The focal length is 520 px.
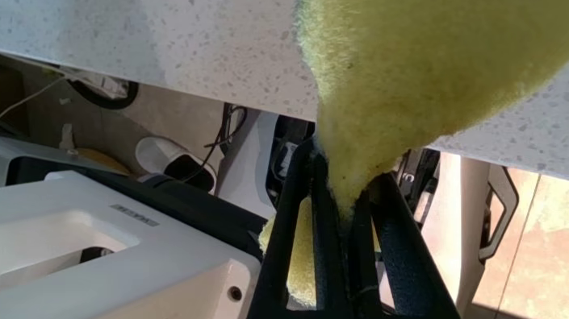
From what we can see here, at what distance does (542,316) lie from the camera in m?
1.168

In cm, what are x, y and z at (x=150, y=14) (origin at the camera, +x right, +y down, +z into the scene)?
(-7.6, -8.3, 29.9)

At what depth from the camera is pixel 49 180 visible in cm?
40.2

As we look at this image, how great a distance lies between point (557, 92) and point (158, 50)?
210 mm

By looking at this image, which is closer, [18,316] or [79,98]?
[18,316]

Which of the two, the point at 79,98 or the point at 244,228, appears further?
the point at 79,98

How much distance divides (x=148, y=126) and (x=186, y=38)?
1.192 m

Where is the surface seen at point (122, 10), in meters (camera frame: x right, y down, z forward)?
(-0.095, -0.087, 0.308)

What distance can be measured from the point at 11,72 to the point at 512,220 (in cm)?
142.6

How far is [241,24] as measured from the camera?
10.83 inches

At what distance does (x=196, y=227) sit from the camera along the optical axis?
0.402m

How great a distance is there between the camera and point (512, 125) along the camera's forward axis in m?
0.232

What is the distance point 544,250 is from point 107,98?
117.3 cm

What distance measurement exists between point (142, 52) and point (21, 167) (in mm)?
195

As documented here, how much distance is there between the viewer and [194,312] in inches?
13.46

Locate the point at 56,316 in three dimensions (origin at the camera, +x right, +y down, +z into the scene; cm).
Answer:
(-10.5, 7.2, 23.8)

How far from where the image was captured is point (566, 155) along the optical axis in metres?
0.228

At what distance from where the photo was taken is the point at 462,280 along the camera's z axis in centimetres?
100.5

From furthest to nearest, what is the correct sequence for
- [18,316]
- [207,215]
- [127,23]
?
[207,215] > [127,23] > [18,316]

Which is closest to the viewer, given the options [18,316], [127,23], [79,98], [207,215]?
[18,316]

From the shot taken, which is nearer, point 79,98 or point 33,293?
point 33,293

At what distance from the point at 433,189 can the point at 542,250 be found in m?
0.371

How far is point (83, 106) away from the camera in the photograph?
60.29 inches
